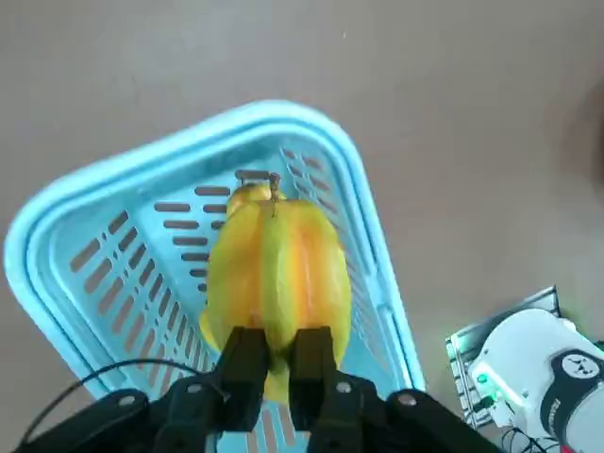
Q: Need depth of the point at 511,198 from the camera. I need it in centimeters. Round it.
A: 49 centimeters
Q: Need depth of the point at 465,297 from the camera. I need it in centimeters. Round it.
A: 54 centimeters
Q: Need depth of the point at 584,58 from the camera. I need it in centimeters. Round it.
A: 45 centimeters
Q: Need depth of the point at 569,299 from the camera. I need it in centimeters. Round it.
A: 58 centimeters
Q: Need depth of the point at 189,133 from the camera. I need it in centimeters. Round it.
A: 22 centimeters
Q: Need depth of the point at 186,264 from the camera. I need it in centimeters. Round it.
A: 42 centimeters
